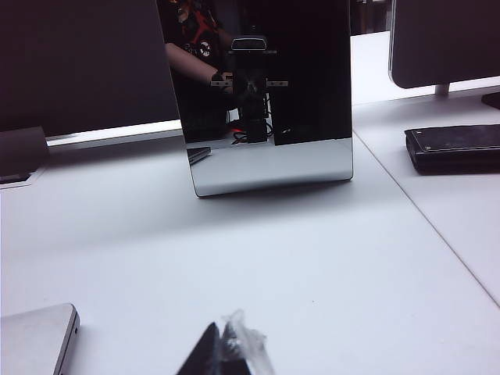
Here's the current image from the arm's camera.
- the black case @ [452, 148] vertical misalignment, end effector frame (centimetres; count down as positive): 10.2
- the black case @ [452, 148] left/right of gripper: right
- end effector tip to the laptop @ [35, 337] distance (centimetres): 23.3
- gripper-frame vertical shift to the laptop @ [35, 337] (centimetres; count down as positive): 14.7
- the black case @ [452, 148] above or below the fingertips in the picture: above
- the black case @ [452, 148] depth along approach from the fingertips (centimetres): 32.9
